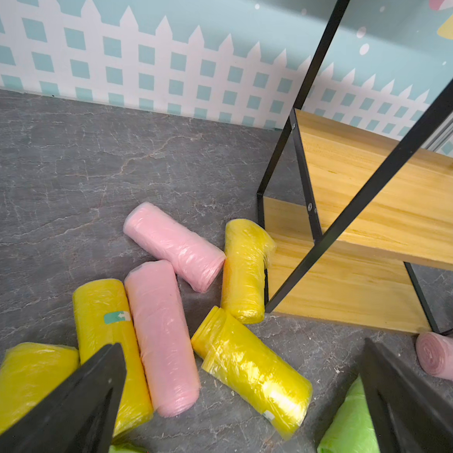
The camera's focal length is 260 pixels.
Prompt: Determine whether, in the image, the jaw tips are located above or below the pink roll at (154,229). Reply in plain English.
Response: The jaw tips appear below the pink roll at (154,229) in the image.

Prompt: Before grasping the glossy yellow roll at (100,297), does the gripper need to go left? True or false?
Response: True

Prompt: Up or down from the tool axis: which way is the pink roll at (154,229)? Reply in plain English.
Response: To aim directly at the pink roll at (154,229), the end effector must shift, in its own frame, down.

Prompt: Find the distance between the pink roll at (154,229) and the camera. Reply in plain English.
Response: In this image, the depth of the pink roll at (154,229) is roughly 34 cm.

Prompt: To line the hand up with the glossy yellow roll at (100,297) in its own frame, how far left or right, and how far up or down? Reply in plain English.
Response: To center the glossy yellow roll at (100,297) on the tool axis, the gripper moves 14 cm left and 11 cm down.

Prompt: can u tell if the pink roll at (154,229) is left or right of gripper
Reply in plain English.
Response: With the gripper as reference, the pink roll at (154,229) sits to the left.

